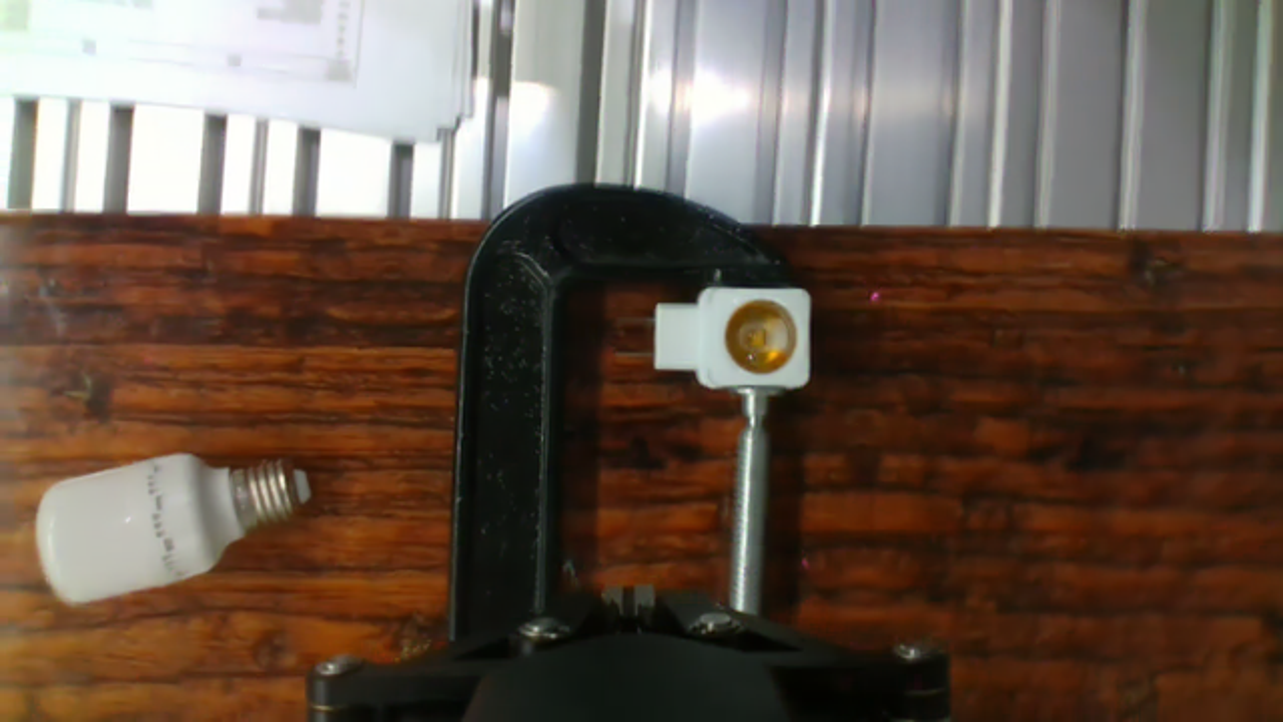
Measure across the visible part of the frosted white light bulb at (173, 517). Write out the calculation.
Real span ≈ 4.7 cm
Edge pixels: (158, 457), (188, 576)
Span in the image = √((188 − 158)² + (576 − 457)²) = 123 px
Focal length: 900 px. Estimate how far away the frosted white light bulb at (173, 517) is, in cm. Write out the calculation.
Distance from the camera = focal length × real span / span in the image = 900 × 4.7 / 123 = 34.4 cm
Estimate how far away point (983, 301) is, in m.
0.402
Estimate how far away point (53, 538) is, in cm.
33.3
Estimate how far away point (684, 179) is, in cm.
39.9
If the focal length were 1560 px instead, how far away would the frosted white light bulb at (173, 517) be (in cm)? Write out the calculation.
Distance from the camera = focal length × real span / span in the image = 1560 × 4.7 / 123 = 59.6 cm
